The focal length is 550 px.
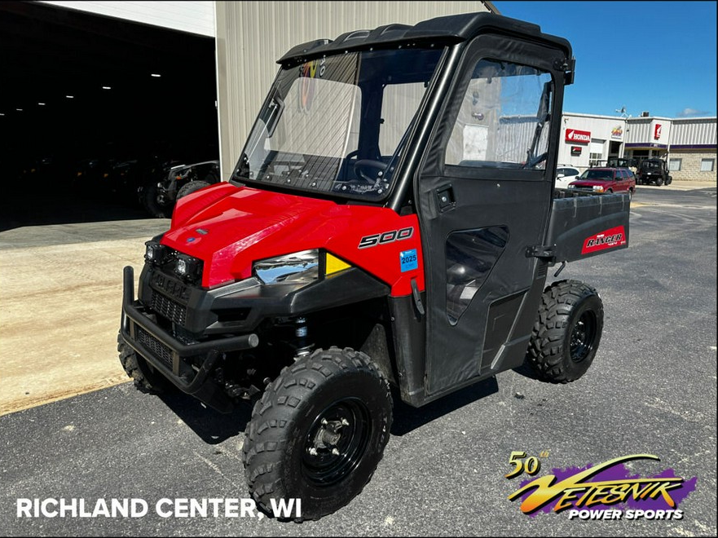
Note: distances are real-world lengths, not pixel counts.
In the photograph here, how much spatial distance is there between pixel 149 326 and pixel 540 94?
2.64 metres

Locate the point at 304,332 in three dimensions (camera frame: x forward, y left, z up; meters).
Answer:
(2.74, 0.27, -0.32)

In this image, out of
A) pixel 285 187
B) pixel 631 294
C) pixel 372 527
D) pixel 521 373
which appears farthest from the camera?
pixel 631 294

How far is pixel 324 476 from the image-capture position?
273 cm

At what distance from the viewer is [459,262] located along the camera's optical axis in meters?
3.11

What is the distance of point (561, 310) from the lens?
399 centimetres

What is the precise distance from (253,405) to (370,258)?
161cm

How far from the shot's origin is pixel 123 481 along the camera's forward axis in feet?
9.51

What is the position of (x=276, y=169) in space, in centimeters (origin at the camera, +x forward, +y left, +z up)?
(327, 49, 59)

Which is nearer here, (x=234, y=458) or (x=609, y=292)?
(x=234, y=458)

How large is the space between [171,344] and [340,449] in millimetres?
999

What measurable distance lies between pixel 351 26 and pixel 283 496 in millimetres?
12442

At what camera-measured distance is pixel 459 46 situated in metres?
2.72

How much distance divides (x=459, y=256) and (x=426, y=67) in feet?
3.39

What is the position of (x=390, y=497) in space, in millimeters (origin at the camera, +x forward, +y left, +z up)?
(2802, -163, -1172)

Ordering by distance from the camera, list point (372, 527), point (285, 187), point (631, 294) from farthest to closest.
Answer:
point (631, 294) → point (285, 187) → point (372, 527)

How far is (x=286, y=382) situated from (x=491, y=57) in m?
1.99

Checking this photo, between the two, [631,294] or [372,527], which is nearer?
[372,527]

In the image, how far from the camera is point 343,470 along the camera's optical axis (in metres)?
2.78

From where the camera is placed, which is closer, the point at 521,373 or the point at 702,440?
the point at 702,440

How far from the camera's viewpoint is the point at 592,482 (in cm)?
298

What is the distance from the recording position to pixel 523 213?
3.36 meters

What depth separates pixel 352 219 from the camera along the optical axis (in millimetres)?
2610
